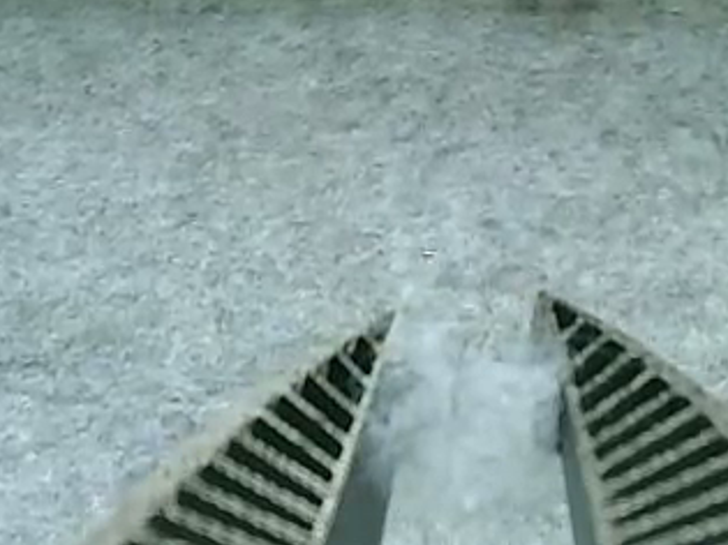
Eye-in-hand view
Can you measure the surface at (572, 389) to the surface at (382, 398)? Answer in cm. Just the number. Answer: 2.2
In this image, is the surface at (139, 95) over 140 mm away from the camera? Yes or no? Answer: yes
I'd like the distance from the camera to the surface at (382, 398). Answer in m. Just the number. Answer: 0.123
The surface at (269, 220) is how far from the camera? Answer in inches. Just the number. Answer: 10.8
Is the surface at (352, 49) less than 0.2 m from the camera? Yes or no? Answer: no
